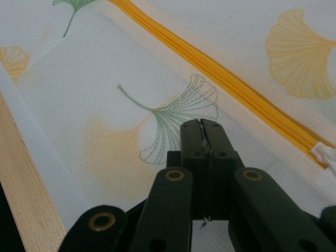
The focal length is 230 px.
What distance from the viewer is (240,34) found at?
5.24 inches

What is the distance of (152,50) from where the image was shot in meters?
0.145

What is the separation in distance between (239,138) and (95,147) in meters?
0.077

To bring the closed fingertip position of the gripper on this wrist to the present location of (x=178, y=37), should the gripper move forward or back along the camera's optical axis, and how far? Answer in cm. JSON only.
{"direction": "forward", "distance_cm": 3.3}

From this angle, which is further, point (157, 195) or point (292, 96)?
point (292, 96)

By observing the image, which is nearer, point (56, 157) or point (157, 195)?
point (157, 195)

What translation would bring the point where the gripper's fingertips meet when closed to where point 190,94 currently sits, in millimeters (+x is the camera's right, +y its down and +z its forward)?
(-2, -24, 14)

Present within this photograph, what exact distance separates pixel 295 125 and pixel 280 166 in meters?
0.021

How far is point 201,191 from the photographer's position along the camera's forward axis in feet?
0.242

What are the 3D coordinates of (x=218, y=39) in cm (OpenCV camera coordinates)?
(3.1, -5.2, 13.6)

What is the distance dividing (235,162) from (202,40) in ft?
0.305

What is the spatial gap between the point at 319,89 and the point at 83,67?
140 millimetres

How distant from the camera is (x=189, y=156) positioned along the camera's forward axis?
7.4cm

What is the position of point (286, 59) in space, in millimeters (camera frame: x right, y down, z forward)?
(63, -36, 118)

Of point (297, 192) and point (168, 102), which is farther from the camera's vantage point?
point (168, 102)

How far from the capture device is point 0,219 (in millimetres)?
149

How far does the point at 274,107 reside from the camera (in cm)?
11.0

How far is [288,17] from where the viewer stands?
13.0cm

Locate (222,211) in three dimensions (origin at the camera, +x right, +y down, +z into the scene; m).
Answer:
(0.018, 0.028, 0.074)

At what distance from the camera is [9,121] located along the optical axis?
0.176 meters

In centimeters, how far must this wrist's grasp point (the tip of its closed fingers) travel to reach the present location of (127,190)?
4.3

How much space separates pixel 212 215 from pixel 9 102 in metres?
0.154

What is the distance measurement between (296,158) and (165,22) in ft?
0.381

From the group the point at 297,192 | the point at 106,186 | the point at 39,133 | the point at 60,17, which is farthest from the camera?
the point at 60,17

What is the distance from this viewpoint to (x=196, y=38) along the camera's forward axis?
141 mm

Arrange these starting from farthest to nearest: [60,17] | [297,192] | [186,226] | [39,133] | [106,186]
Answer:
[60,17]
[39,133]
[106,186]
[297,192]
[186,226]

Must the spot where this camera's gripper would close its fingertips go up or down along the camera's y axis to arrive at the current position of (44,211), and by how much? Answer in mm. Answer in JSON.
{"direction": "down", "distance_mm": 45}
